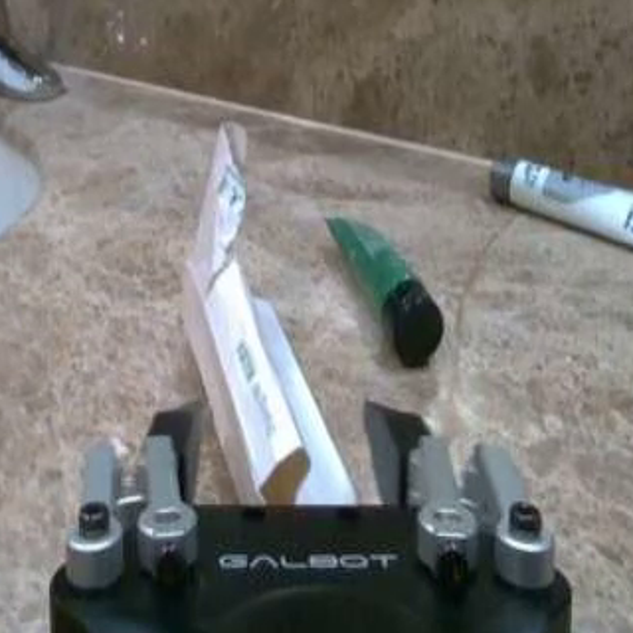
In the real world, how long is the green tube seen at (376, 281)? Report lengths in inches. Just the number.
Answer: 3.0
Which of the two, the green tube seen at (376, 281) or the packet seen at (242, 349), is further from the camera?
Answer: green tube
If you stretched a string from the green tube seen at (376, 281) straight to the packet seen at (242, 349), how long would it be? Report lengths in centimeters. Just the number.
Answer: 9.8
